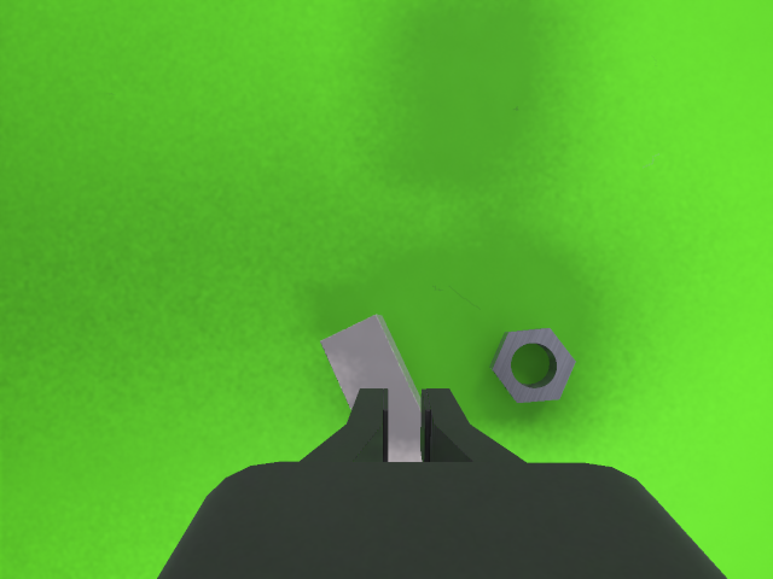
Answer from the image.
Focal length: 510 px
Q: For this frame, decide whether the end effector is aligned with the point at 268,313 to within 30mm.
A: No
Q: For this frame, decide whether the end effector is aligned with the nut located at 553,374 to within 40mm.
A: No
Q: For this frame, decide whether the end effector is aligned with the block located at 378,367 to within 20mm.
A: Yes
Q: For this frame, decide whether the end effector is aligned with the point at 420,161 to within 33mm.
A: No
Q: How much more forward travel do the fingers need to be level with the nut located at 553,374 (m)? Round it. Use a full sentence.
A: For the fingertips to be even with the nut located at 553,374, the arm must advance 0.04m.
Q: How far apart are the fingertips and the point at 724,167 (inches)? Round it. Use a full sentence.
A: The straight-line distance between the gripper tips and the point at 724,167 is 6in.
